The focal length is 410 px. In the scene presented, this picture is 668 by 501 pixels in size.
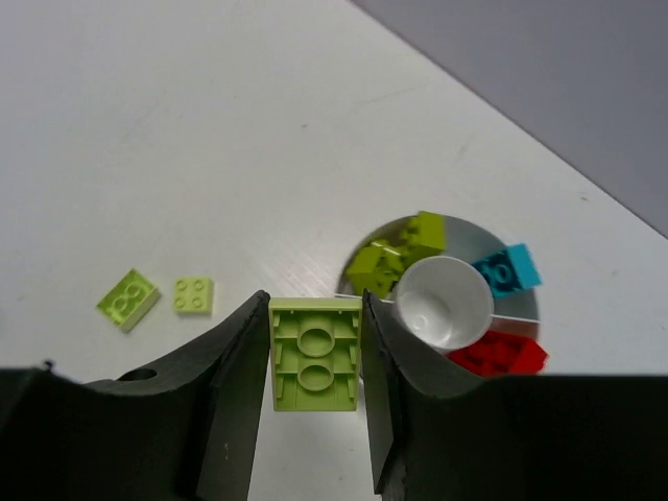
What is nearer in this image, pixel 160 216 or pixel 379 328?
pixel 379 328

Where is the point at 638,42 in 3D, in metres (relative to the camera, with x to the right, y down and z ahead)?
(0.232, -0.164, 0.309)

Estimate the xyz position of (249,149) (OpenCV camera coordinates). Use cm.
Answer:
(-9.1, -11.5, 44.0)

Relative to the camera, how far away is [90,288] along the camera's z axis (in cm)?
39.2

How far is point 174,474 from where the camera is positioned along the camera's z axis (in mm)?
63

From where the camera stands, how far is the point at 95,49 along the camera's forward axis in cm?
48.3

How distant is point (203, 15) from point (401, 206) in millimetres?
348

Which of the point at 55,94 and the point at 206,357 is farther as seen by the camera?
the point at 55,94

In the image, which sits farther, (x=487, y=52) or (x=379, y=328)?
(x=487, y=52)

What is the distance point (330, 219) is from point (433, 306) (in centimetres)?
15.0

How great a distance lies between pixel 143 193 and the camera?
1.389 ft

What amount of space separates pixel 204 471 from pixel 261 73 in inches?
18.77

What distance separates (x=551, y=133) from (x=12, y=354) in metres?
0.570

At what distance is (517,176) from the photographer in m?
0.429

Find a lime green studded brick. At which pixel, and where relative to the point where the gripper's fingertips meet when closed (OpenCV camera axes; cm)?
[315, 365], offset (0.0, 2.2, -0.4)

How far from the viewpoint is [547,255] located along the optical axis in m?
0.402

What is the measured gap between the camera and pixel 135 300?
37.2 centimetres

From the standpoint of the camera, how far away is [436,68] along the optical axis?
1.554ft
